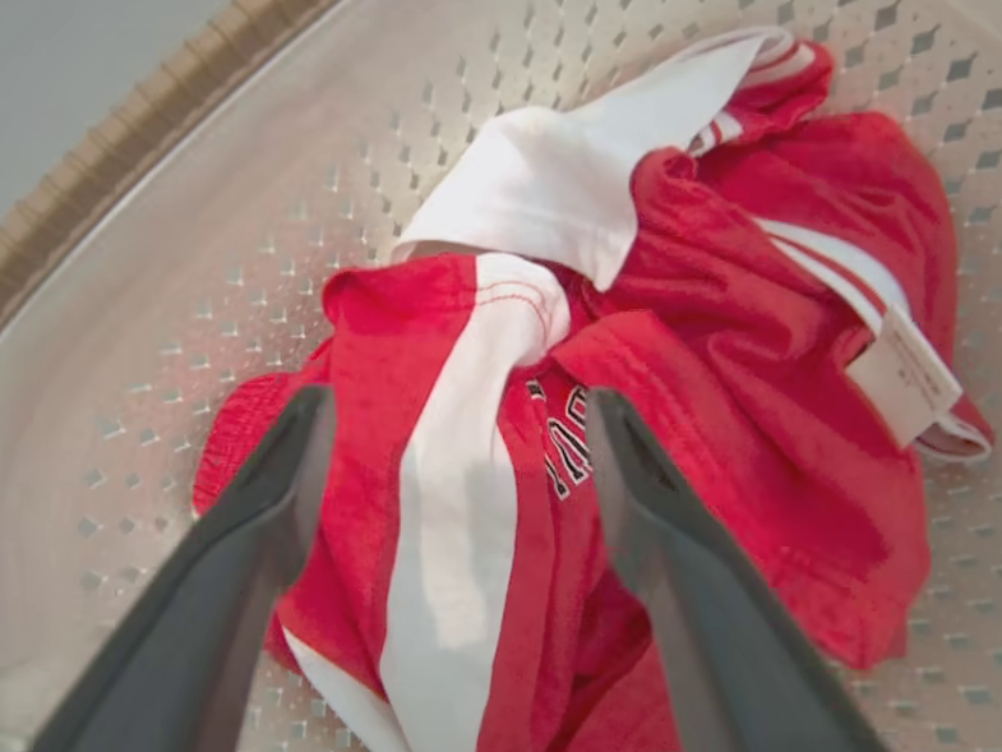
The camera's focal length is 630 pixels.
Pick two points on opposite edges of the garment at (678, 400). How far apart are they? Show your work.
Actual size ≈ 25.1 cm
Endpoints: (335, 710), (932, 172)
Apparent size = √((932 - 335)² + (710 - 172)²) = 804 px
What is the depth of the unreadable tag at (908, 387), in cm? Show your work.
Actual size ≈ 2.5 cm
Endpoints: (874, 340), (934, 422)
Apparent size = √((934 - 874)² + (422 - 340)²) = 102 px
Depth = focal length × actual size / apparent size = 630 × 2.5 / 102 = 15.4 cm
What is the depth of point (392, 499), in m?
0.18
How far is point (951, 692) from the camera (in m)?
0.17
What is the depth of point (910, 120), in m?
0.19
